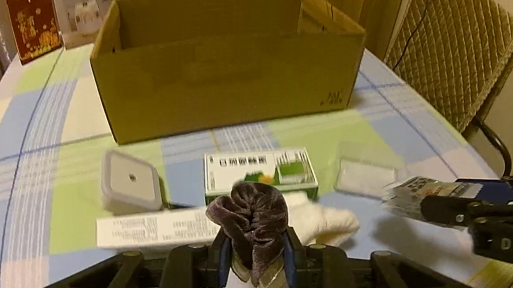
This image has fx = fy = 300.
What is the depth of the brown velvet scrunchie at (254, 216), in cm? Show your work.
Real span ≈ 4.0 cm
Opposite edges: (233, 187), (278, 255)
Span in the image = sqrt((278 - 233)^2 + (255 - 187)^2) = 82 px
Depth = focal length * real span / span in the image = 300 * 4.0 / 82 = 14.6 cm
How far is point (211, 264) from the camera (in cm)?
10.0
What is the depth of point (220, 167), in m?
0.305
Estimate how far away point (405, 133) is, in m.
0.414
